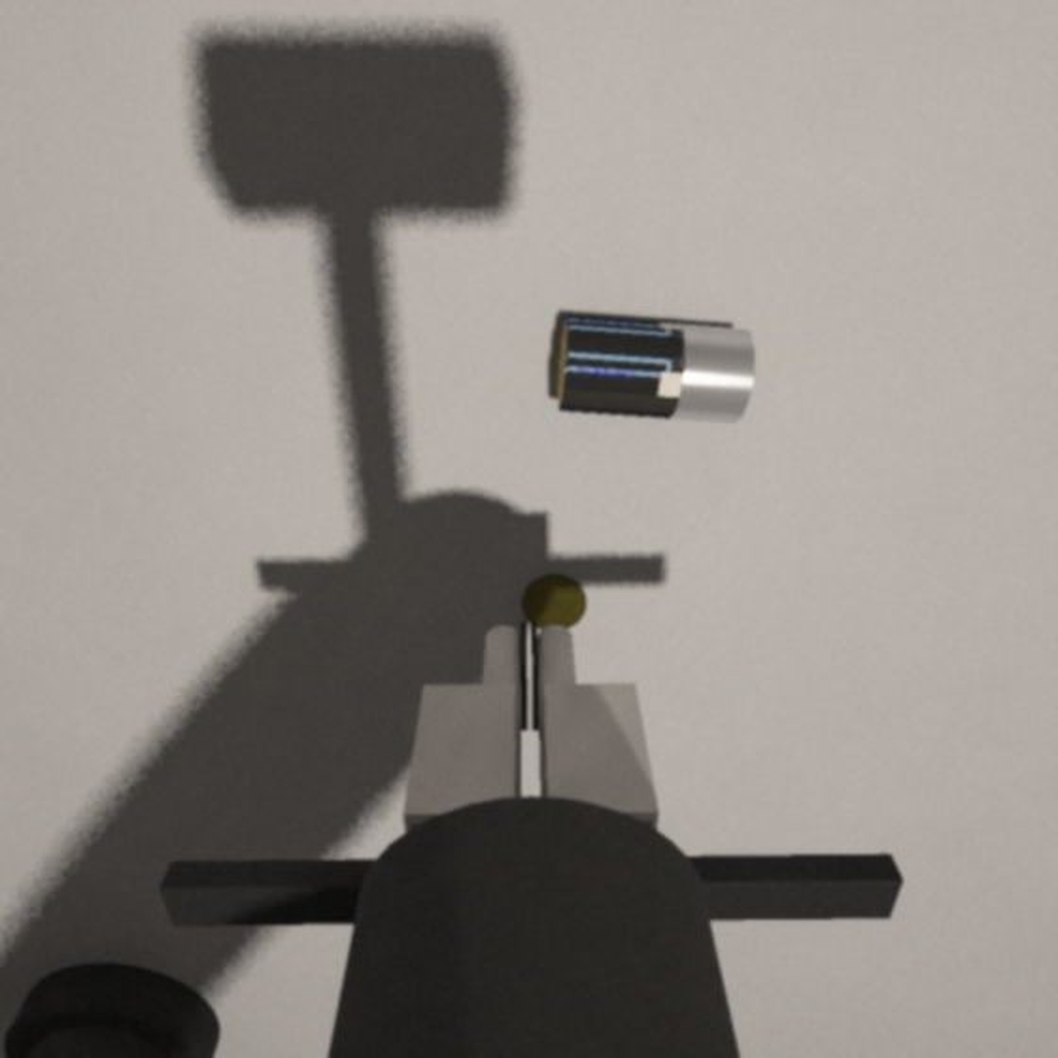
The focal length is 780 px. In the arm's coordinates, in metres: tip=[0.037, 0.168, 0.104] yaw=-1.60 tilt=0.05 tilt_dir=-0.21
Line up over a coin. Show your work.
Coin: at (554, 601)
Going straight down, the gripper lands at: (525, 516)
Offset right in the picture ≈ 0.009 m
Offset up in the picture ≈ -0.032 m
Picture right, in the arm's axes = (cos(yaw), sin(yaw)) = (cos(-1.60), sin(-1.60)) = (-0.029, -1.000)
Picture up, in the arm's axes = (-sin(yaw), cos(yaw)) = (1.000, -0.029)
Move = offset right × picture right + offset up × picture up = 0.009 × (-0.029, -1.000) + (-0.032) × (1.000, -0.029) = (-0.032, -0.008) m
Goal = tip + move = (0.037, 0.168) + (-0.032, -0.008) = (0.005, 0.160) m
Length of the move = √((-0.032)² + (-0.008)²) = 0.033 m
Lined up before the move (within 0.02 m)? 0.033 ≥ 0.02, so no
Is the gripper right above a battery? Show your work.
Battery: at (654, 369)
Going straight down, the gripper lands at: (525, 516)
Offset right in the picture ≈ 0.033 m
Offset up in the picture ≈ 0.055 m
Picture right, in the arm's axes = (cos(yaw), sin(yaw)) = (cos(-1.60), sin(-1.60)) = (-0.029, -1.000)
Picture up, in the arm's axes = (-sin(yaw), cos(yaw)) = (1.000, -0.029)
Move = offset right × picture right + offset up × picture up = 0.033 × (-0.029, -1.000) + 0.055 × (1.000, -0.029) = (0.054, -0.035) m
Goal = tip + move = (0.037, 0.168) + (0.054, -0.035) = (0.091, 0.133) m
Length of the move = √(0.054² + (-0.035)²) = 0.064 m
Lined up (within 0.02 m)? 0.064 ≥ 0.02, so no
